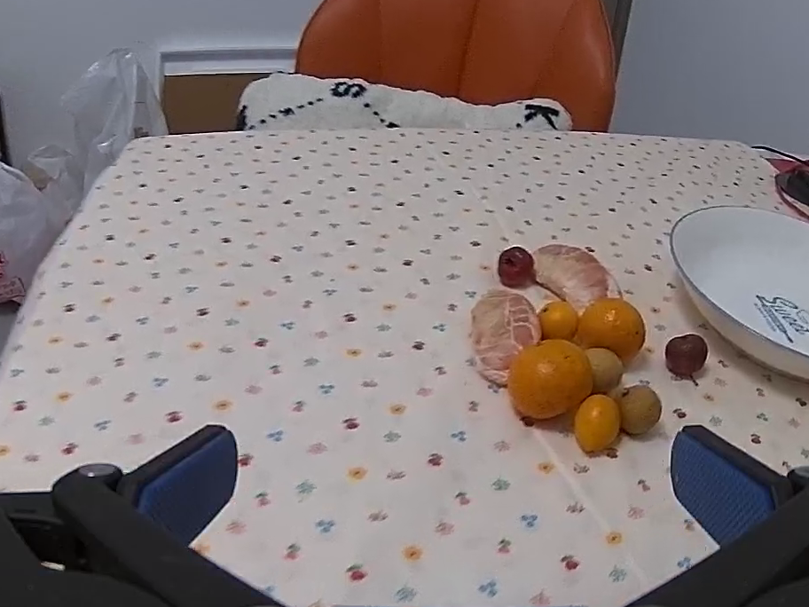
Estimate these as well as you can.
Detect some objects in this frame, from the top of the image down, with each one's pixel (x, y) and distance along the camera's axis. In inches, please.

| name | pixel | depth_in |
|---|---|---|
| white plastic bag | [115, 103] | 57.1 |
| dark red grape | [515, 267] | 17.0 |
| peeled pomelo segment | [573, 274] | 16.8 |
| orange fruit | [558, 319] | 14.8 |
| peeled pomelo segment | [504, 322] | 14.6 |
| orange fruit | [615, 325] | 14.0 |
| dark red grape | [686, 355] | 14.4 |
| orange fruit | [548, 378] | 12.4 |
| orange fruit | [597, 421] | 12.2 |

